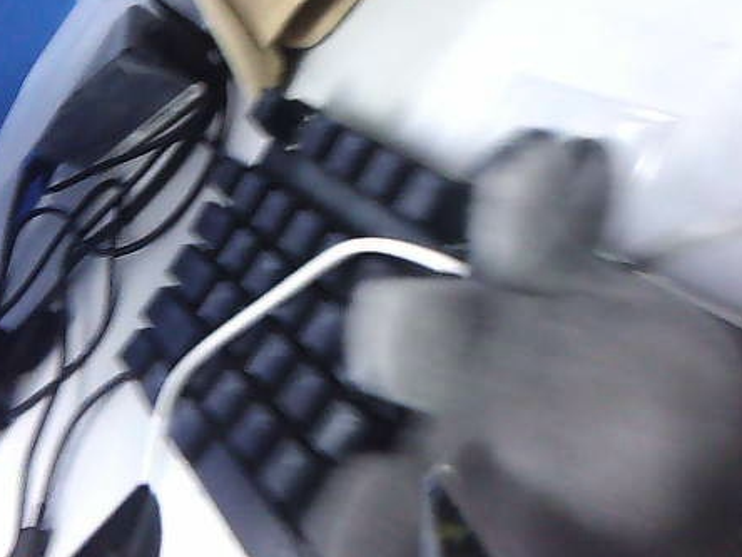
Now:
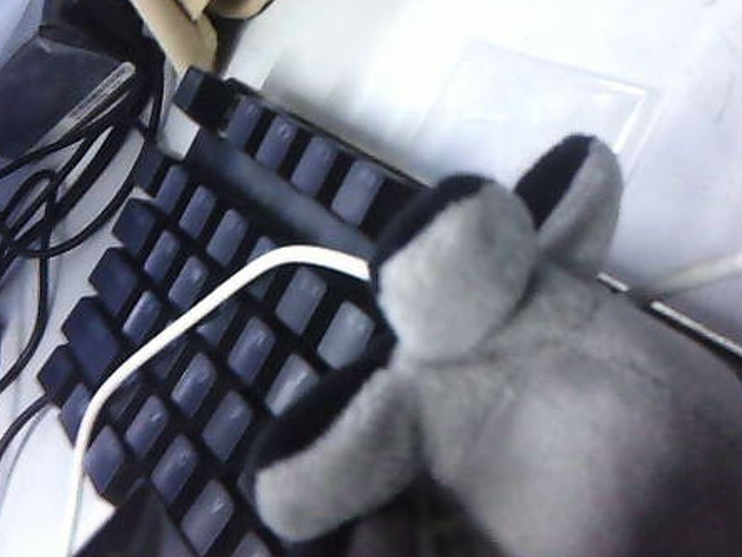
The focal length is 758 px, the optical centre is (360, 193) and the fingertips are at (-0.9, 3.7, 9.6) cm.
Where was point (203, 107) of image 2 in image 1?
[275, 122]
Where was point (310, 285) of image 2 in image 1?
[376, 271]
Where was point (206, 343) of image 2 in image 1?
[280, 323]
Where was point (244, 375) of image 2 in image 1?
[315, 349]
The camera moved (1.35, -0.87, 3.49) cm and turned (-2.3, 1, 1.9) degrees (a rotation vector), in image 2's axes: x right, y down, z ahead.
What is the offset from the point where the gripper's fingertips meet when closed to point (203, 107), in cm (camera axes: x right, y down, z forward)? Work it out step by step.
In image 1: (275, 122)
Lens distortion: small
Corrected for the turn = (275, 122) rotated by (2.3, -1, -1.9) degrees = (258, 94)
Shift in x = 258 - 203 = 55 px
Pixels from centre = 258 - 360 = -102 px
Depth = (focal length * move right - pixels from centre * move ahead) / shift = (758 * 1.35 - (-102) * 3.49) / 55 = (1023.3 - (-355.98)) / 55 = 1379.28 / 55 = 25.1 cm
Right of the camera = (x - centre x) * depth / focal length = (203 - 360) * 25.1 / 758 = -5.2 cm
Down from the camera = (y - centre y) * depth / focal length = (107 - 193) * 25.1 / 758 = -2.8 cm
From the fingertips = (right, down, depth) - fingertips = (-5.2, -2.8, 25.1) - (-0.9, 3.7, 9.6) = (-4.3, -6.5, 15.5) cm
Between the fingers? no
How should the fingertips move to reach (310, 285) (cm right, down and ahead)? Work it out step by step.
In image 1: (376, 271)
Lens distortion: small
Corrected for the turn = (376, 271) rotated by (2.3, -1, -1.9) degrees = (365, 240)
Shift in x = 365 - 310 = 55 px
Pixels from centre = 365 - 360 = 5 px
Depth = (focal length * move right - pixels from centre * move ahead) / shift = (758 * 1.35 - 5 * 3.49) / 55 = (1023.3 - 17.45) / 55 = 1005.85 / 55 = 18.3 cm
Right of the camera = (x - centre x) * depth / focal length = (310 - 360) * 18.3 / 758 = -1.2 cm
Down from the camera = (y - centre y) * depth / focal length = (285 - 193) * 18.3 / 758 = 2.2 cm
From the fingertips = (right, down, depth) - fingertips = (-1.2, 2.2, 18.3) - (-0.9, 3.7, 9.6) = (-0.3, -1.5, 8.7) cm
Between the fingers? no
